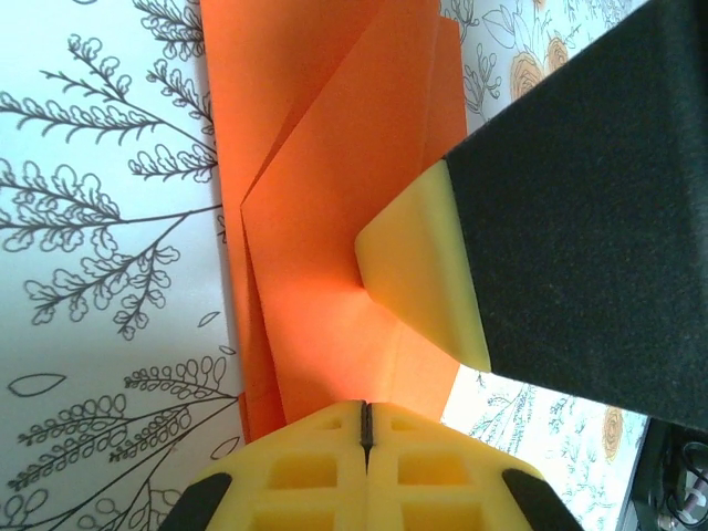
Say the depth of the orange paper seen at (322, 199). Answer in m.

0.102 meters.

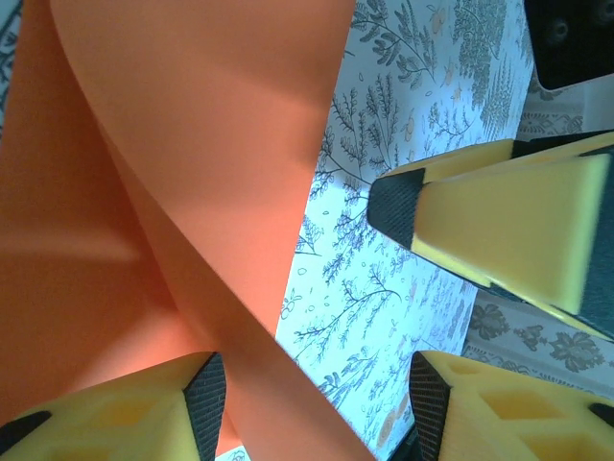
Say the depth of the point at (335, 247). Answer in m.

0.179 meters.

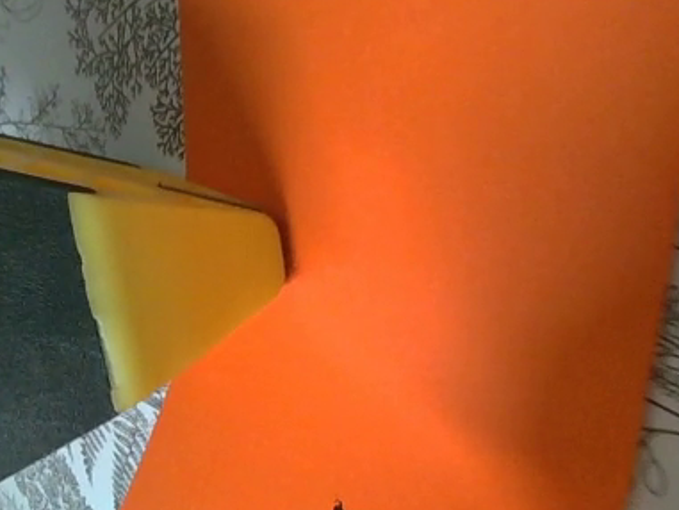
Say the depth of the paper seen at (464, 127). Answer in m.

0.099 meters.

